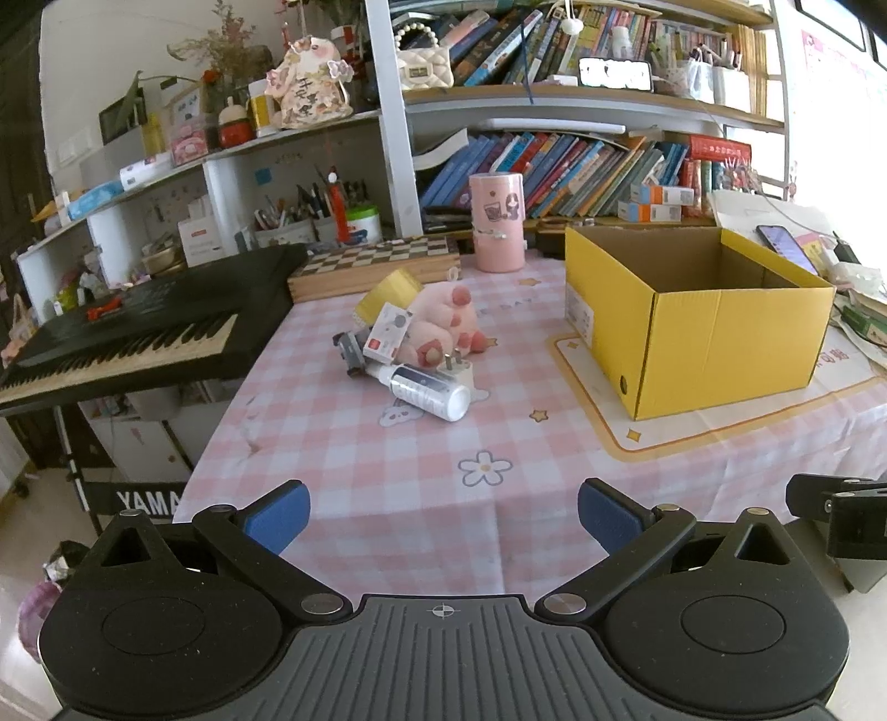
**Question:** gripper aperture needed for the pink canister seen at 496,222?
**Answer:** 8.5 cm

